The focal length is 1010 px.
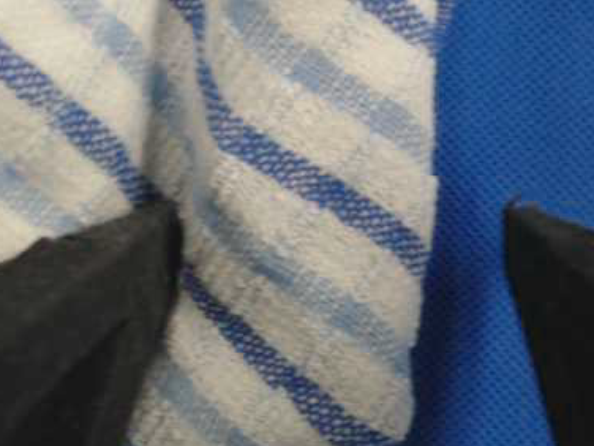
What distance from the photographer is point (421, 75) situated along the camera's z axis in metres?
0.137

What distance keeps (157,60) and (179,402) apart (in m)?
0.052

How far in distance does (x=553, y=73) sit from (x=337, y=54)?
57mm

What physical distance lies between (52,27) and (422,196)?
0.194 feet

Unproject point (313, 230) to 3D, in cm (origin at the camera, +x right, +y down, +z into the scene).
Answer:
(0.2, 0.1, 13.9)

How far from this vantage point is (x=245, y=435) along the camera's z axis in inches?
5.79

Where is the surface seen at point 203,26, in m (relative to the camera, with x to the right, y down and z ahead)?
(-0.014, -0.029, 0.147)

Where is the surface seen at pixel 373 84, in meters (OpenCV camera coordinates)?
(0.010, -0.019, 0.136)

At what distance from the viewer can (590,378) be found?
129 millimetres

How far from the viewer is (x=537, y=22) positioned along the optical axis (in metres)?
0.175

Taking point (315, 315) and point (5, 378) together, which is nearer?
point (5, 378)

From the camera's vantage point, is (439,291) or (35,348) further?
(439,291)

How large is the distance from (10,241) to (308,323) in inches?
1.78

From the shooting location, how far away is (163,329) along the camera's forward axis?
0.159m

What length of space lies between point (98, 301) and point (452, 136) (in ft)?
0.248

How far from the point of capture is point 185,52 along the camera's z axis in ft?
0.494

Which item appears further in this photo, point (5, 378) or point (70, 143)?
point (70, 143)

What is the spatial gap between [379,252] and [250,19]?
3.7 centimetres

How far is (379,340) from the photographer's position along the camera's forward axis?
14.3 centimetres

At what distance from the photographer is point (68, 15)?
148 mm

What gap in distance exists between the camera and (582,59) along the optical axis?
17.6 cm
